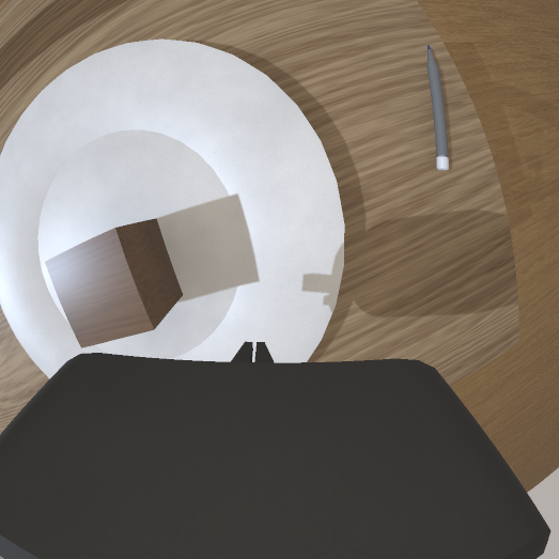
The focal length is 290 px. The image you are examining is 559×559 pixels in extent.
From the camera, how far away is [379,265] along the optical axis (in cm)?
16.5

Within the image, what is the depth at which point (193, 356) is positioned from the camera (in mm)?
173

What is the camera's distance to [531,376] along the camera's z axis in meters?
1.373

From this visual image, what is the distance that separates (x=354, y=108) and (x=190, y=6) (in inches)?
4.88

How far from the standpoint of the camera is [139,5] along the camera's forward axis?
0.111 metres

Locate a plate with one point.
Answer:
[184,172]

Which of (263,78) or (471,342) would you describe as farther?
(471,342)

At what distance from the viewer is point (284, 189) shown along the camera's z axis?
0.462 feet

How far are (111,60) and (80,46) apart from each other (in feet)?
0.167

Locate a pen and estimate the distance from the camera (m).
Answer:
(438,112), 0.133 m

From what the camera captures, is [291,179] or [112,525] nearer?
[112,525]

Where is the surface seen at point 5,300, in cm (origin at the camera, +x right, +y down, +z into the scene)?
(-21.0, 1.5, 14.8)

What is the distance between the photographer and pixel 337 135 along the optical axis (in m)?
0.144

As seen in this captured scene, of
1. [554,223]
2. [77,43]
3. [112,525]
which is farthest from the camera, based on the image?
[554,223]

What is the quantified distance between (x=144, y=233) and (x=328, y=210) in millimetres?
93

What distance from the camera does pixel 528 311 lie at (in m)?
1.222

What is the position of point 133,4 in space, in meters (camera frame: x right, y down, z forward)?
(-0.097, -0.184, 0.110)

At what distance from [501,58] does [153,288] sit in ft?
5.890

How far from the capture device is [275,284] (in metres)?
0.156

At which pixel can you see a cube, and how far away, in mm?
[115,283], 111 mm
